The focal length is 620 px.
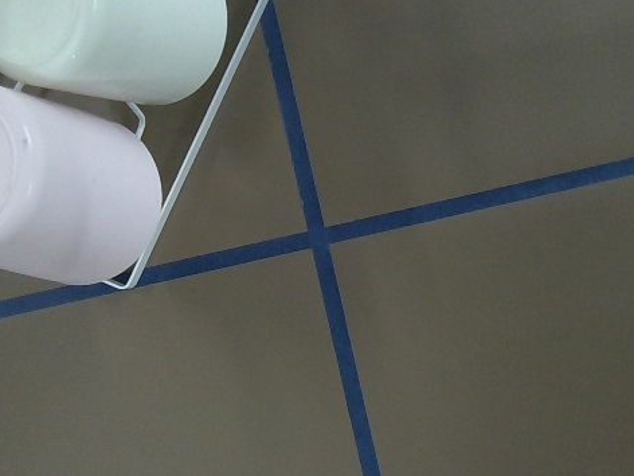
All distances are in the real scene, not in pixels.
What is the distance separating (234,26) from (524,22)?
166 millimetres

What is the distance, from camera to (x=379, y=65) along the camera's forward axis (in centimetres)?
36.4

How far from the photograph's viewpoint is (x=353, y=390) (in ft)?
1.160

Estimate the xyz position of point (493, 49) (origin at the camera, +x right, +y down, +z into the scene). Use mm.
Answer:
(101, -108, 365)

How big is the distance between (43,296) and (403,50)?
0.250 meters

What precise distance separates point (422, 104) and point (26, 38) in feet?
0.724

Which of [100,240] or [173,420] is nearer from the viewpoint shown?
[100,240]

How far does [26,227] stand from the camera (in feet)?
0.663

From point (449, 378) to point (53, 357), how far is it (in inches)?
8.93

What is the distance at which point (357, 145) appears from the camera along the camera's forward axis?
1.186ft

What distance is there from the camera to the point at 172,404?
35.2 cm

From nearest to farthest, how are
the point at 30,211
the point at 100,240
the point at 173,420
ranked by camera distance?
the point at 30,211 → the point at 100,240 → the point at 173,420

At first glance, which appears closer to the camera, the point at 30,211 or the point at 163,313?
the point at 30,211

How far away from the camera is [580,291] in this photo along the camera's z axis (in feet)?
1.173

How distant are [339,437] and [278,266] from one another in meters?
0.103

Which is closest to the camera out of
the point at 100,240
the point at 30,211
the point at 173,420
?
the point at 30,211

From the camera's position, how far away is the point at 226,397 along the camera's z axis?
35.2 cm

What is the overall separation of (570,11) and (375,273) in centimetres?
18.8

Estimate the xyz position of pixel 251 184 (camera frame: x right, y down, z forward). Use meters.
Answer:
(-0.037, -0.030, 0.360)

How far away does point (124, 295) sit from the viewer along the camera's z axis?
35.5 centimetres

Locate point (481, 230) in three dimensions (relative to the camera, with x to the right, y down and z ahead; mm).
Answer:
(94, -4, 359)

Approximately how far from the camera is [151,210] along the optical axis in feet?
0.864

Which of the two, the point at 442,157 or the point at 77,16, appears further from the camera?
the point at 442,157
